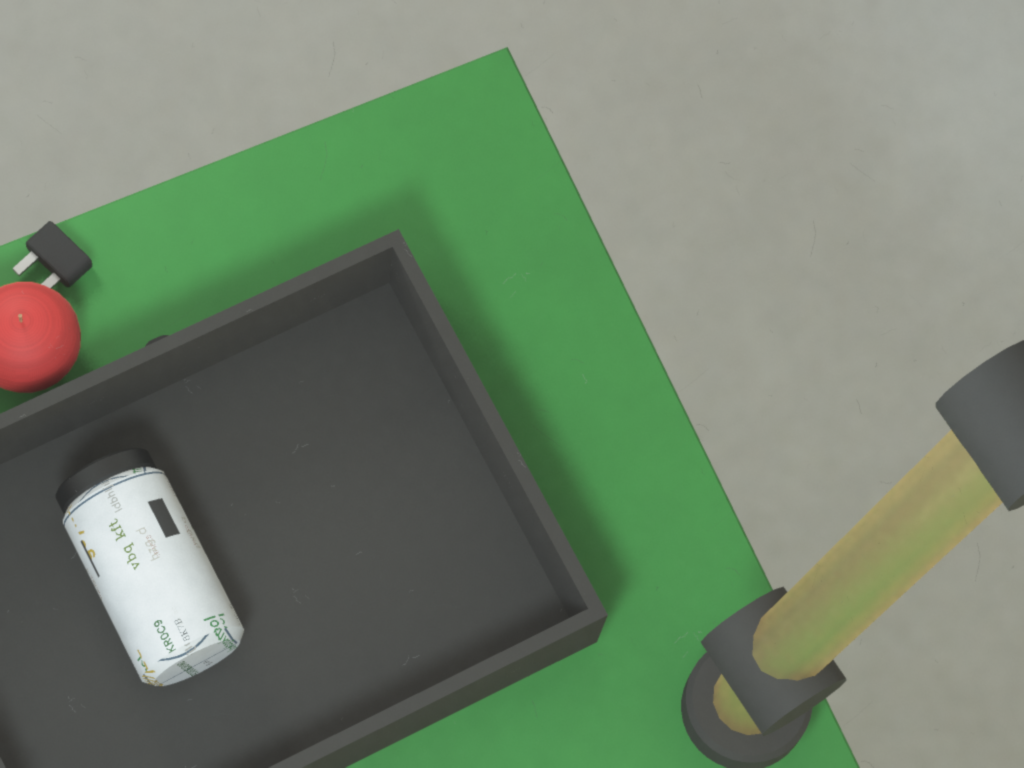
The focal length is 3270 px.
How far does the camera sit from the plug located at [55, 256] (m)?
Approx. 2.25 m.

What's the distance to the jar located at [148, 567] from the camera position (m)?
Approx. 2.12 m.

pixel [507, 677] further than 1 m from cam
Yes.

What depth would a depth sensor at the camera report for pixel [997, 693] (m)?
Approx. 3.19 m.

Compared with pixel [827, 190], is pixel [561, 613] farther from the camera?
No.

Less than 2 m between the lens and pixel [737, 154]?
No.

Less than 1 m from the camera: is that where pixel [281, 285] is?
No.

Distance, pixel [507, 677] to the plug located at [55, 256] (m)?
Approx. 0.43 m.

